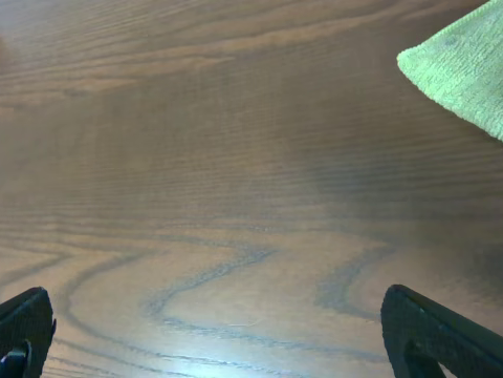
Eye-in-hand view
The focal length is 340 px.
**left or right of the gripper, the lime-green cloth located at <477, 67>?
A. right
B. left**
A.

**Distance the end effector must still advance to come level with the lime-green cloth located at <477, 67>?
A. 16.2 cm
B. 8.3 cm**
A.

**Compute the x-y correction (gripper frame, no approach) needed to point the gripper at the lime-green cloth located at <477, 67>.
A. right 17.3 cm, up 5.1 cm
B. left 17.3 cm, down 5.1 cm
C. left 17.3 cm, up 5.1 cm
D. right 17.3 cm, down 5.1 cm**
A.

